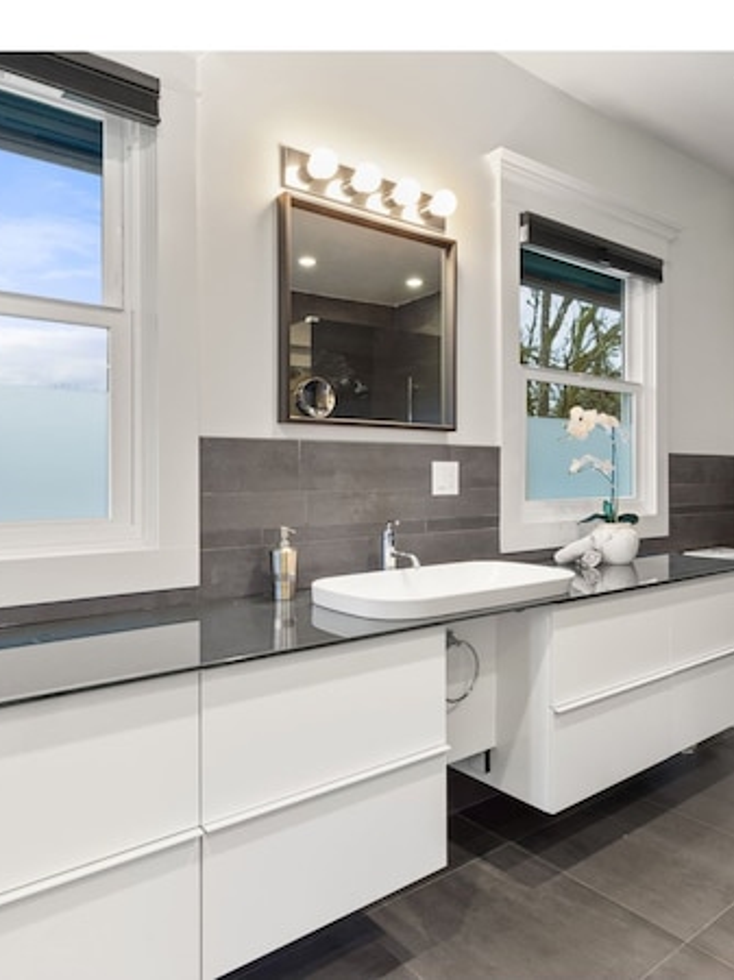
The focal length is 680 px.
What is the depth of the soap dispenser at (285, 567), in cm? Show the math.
Opposite edges: (284, 525), (284, 601)
Real size ≈ 19.9 cm
Size in the image = 601 - 525 = 76 px
Depth = focal length * real size / size in the image = 680 * 19.9 / 76 = 178.1 cm
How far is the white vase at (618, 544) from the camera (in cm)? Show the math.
Opposite edges: (593, 542), (639, 542)
Real size ≈ 16.7 cm
Size in the image = 639 - 593 = 46 px
Depth = focal length * real size / size in the image = 680 * 16.7 / 46 = 246.9 cm
